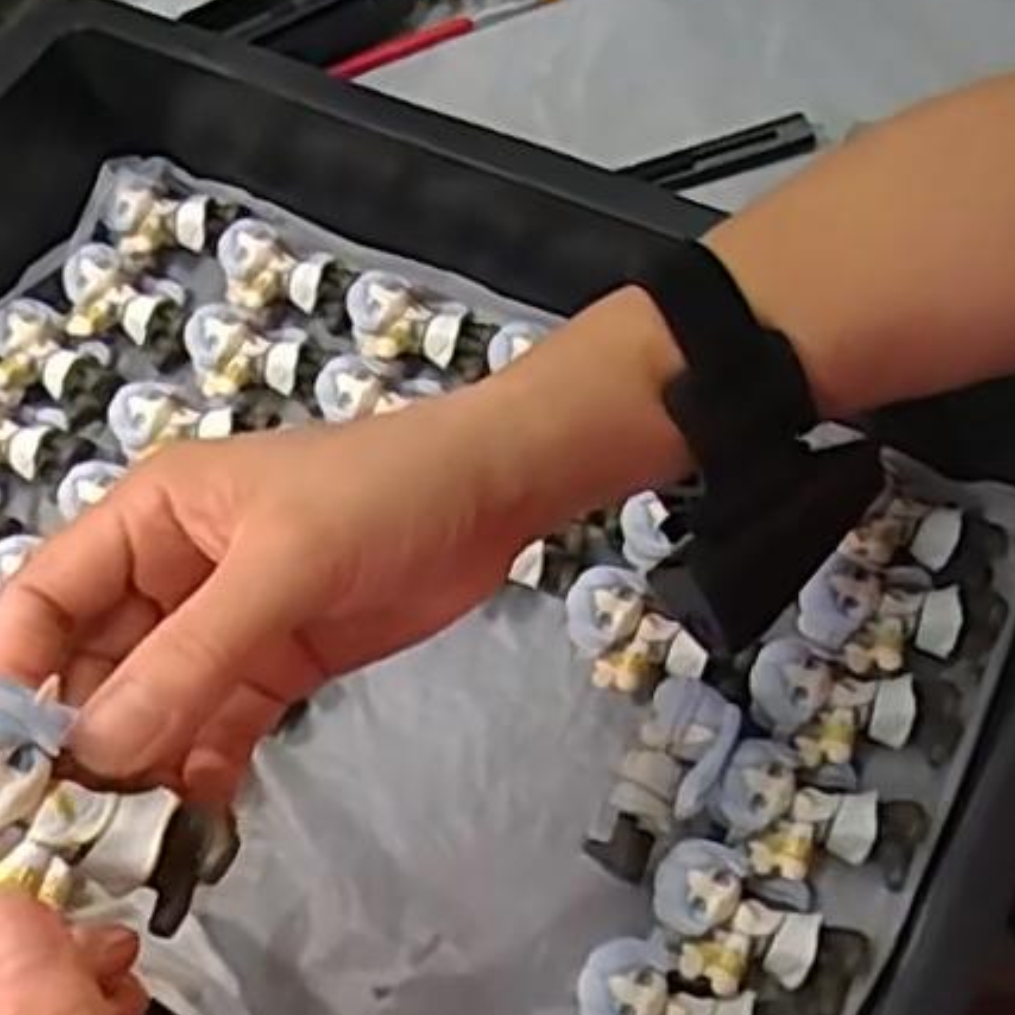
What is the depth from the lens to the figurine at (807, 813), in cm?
40.3
